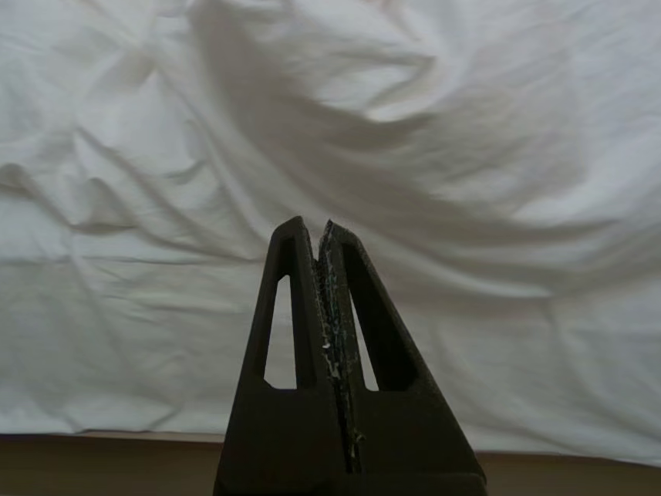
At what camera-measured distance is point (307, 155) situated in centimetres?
30.6

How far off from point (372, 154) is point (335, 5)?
0.076 meters

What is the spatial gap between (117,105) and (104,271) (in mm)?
141

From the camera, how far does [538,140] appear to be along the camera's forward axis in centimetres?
28.9

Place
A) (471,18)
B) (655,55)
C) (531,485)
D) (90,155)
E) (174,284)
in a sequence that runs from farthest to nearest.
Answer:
(531,485)
(174,284)
(90,155)
(655,55)
(471,18)

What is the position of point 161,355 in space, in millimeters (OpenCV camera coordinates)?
(-162, 102, 459)

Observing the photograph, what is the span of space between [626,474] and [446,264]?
370mm

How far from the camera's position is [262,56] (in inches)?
10.28

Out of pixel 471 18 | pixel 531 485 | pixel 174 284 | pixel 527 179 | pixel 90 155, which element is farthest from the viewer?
pixel 531 485

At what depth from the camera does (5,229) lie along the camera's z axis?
0.409 meters

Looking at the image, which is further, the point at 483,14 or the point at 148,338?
the point at 148,338

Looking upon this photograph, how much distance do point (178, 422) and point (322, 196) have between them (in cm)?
31.1

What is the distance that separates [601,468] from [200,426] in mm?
419

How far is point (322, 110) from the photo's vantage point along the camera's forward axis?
0.259 meters

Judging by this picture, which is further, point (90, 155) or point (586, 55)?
point (90, 155)

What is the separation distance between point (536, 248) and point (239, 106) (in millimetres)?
214

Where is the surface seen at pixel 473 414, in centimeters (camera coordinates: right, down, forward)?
(13.1, 15.6, 47.5)

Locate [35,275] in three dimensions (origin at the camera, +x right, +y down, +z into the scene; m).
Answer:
(-0.262, 0.025, 0.418)

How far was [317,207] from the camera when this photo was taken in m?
0.353

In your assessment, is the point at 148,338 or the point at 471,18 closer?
the point at 471,18

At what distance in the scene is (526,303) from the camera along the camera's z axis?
0.419m

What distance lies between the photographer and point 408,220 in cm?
31.8

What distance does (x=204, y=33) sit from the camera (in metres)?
0.309
